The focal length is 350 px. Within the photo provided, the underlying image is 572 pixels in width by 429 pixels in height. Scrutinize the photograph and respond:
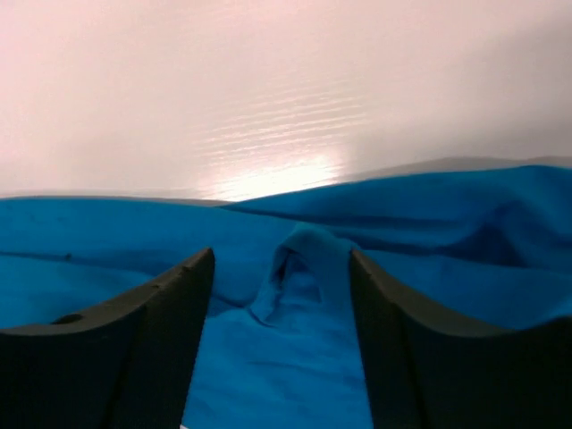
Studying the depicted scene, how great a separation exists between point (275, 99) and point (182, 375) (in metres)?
0.157

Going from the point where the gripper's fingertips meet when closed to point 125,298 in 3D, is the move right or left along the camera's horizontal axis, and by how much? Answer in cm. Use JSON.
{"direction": "left", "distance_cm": 3.9}

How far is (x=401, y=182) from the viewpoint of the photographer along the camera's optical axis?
18.3cm

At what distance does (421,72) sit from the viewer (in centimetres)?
18.1

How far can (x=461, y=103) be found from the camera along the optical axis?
177mm

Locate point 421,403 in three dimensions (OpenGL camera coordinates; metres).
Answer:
(0.023, -0.035, -0.064)

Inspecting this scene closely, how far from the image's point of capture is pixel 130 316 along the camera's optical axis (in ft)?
0.259

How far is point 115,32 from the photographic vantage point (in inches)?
9.23

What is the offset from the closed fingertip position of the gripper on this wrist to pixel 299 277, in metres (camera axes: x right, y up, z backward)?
(0.009, -0.019, -0.057)

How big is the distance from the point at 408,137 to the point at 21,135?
0.293m

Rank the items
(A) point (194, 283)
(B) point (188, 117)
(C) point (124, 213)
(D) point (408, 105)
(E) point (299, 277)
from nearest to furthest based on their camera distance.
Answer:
1. (A) point (194, 283)
2. (D) point (408, 105)
3. (E) point (299, 277)
4. (B) point (188, 117)
5. (C) point (124, 213)

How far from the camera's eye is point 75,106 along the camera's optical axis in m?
0.255

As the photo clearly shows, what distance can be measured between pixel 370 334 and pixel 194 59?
0.197m

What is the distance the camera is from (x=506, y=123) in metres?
0.173

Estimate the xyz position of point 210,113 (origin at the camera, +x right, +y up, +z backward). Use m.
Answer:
(-0.053, 0.063, -0.222)

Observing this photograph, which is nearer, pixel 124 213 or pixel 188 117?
pixel 188 117

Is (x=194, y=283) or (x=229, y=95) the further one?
(x=229, y=95)

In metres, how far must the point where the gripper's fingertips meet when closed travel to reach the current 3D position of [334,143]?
0.083

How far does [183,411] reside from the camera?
103 millimetres

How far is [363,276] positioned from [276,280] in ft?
0.323

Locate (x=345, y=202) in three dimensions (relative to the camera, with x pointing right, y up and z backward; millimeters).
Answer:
(29, 5, -195)

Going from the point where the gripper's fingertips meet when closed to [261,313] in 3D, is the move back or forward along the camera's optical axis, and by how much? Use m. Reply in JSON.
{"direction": "forward", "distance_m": 0.060}

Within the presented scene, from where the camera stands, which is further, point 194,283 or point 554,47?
point 554,47

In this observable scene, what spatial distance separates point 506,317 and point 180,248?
7.60 inches

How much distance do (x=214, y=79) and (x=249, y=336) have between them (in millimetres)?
161

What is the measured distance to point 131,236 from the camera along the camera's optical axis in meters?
0.250

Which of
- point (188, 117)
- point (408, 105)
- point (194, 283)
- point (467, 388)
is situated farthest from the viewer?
point (188, 117)
